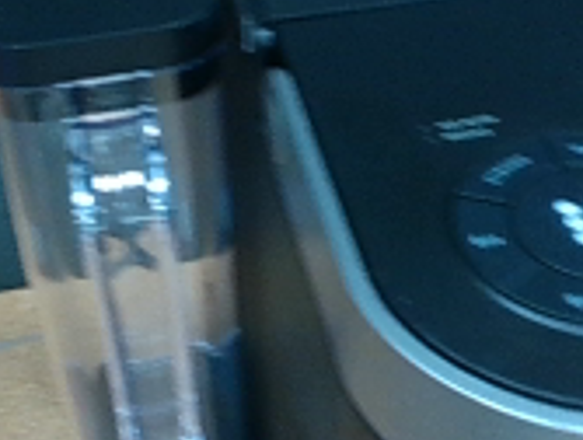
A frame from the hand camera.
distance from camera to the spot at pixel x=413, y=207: 0.249 m
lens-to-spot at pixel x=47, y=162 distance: 0.335 m
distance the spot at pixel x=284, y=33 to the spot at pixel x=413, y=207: 0.084 m
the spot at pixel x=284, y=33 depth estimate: 0.309 m
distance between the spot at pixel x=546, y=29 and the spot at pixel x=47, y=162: 0.157 m
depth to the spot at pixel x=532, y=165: 0.258 m
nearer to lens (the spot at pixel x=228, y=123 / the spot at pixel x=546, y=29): the spot at pixel x=546, y=29
